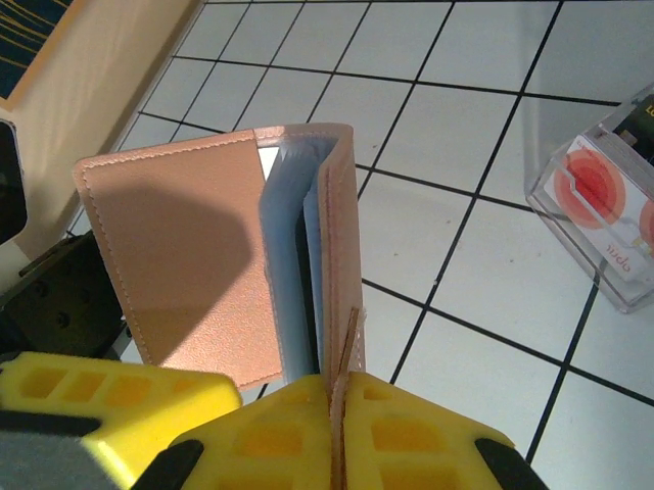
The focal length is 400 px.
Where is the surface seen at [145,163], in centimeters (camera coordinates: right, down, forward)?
(-5.8, -2.7, 12.8)

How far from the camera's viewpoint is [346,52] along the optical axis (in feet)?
1.466

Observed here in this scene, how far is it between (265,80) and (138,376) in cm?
45.0

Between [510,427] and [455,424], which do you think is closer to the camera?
[455,424]

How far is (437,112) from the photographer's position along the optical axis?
37.0 centimetres

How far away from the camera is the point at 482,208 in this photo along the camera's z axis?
0.322 m

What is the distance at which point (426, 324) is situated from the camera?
0.310 meters

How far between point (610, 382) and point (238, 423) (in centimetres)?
26.9

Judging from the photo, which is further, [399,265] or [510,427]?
[399,265]

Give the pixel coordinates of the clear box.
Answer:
[603, 224]

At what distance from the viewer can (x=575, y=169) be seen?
263 millimetres

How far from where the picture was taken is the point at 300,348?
0.093 meters

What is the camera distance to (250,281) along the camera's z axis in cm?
14.7

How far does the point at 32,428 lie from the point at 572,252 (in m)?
0.309

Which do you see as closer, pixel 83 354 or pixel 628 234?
pixel 83 354

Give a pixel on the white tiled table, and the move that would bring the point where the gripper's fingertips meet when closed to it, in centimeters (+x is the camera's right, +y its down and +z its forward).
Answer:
(480,124), offset (13.1, -14.3, 25.4)

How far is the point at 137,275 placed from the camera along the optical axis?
0.467ft

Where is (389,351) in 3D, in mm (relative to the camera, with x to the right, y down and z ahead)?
(49, 80, 315)

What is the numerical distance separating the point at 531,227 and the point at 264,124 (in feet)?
1.009
